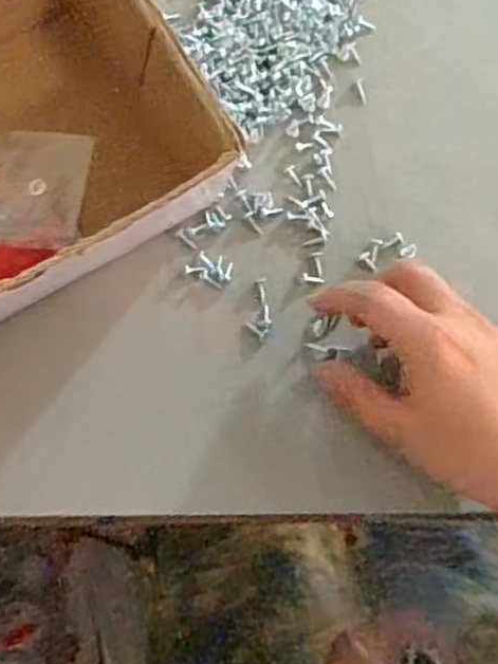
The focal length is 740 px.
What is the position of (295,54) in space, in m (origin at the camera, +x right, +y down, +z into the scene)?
(0.031, -0.182, 0.469)

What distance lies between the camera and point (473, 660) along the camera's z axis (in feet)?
1.806

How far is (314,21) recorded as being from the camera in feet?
1.565

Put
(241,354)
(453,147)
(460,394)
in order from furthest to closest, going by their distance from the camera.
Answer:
(453,147), (241,354), (460,394)

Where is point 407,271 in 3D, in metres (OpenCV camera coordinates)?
(0.081, -0.033, 0.390)

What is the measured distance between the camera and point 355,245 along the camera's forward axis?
1.461 ft

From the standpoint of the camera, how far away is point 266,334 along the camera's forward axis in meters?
0.424

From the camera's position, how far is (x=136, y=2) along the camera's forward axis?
1.187ft

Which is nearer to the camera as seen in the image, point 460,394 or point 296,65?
point 460,394

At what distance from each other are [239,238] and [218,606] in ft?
0.890

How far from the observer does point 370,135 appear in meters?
0.468

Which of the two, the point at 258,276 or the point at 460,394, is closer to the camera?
the point at 460,394

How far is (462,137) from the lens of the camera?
0.466 metres

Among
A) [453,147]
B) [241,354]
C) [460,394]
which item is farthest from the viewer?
[453,147]

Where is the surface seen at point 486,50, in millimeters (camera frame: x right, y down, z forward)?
(158, -186, 482)

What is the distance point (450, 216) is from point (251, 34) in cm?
17.3

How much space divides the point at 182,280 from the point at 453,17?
26.1 centimetres

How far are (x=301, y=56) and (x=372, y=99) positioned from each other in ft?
0.178

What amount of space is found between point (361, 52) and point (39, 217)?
0.246 m

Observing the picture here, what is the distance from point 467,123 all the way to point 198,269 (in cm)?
19.7

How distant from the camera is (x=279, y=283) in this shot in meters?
0.432

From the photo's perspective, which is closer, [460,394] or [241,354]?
[460,394]

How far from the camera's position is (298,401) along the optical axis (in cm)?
41.8
